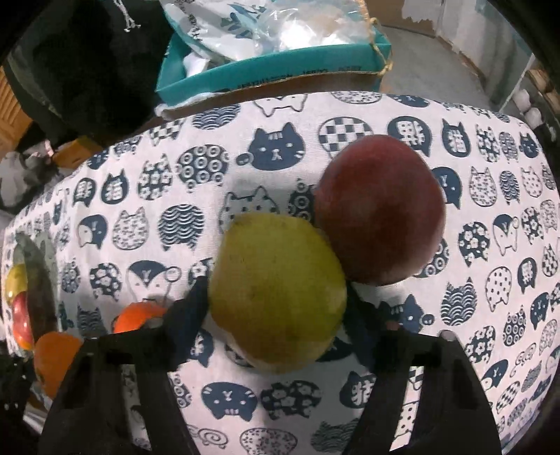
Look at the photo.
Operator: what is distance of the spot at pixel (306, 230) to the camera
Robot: ~0.085 m.
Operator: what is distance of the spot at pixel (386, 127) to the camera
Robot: ~0.130 m.
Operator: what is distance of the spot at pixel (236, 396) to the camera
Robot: ~0.115 m.
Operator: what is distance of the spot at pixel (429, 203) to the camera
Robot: ~0.068 m.
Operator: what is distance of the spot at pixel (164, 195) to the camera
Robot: ~0.152 m.
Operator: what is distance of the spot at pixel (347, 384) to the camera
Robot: ~0.108 m.
